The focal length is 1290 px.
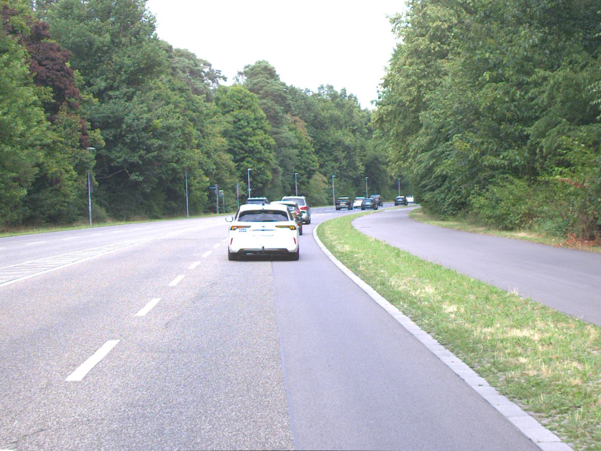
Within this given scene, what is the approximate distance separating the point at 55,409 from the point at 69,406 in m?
0.10

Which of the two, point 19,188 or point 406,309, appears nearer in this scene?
point 406,309

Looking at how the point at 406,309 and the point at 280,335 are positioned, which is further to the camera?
the point at 406,309

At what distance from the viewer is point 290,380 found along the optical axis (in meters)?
10.7

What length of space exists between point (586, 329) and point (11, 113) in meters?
56.6

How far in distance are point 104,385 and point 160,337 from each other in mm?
3378

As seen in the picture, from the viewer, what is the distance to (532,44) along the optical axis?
45701 millimetres

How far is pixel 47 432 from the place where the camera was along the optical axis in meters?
8.40

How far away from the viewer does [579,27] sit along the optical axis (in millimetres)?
47834

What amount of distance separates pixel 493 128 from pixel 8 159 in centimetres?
3078

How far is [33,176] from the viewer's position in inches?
2843

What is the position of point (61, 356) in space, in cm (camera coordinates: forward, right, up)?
(1243, -231, -125)

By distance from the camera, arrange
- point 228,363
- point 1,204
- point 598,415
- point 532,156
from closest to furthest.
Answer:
point 598,415 < point 228,363 < point 532,156 < point 1,204

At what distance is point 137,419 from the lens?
8942mm

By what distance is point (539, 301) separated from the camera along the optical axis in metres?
17.6

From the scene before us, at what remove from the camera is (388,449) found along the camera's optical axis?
25.8 feet

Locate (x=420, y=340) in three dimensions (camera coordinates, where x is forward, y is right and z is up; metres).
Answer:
(13.99, 1.30, -1.24)

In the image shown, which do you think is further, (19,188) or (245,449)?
(19,188)

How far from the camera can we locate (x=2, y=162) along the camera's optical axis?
66.5m

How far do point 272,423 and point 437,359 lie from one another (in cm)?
390

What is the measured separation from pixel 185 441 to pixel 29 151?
63073 millimetres

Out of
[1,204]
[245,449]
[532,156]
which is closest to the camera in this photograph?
[245,449]

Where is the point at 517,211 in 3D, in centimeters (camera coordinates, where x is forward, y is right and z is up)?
(4434, 747, 48)
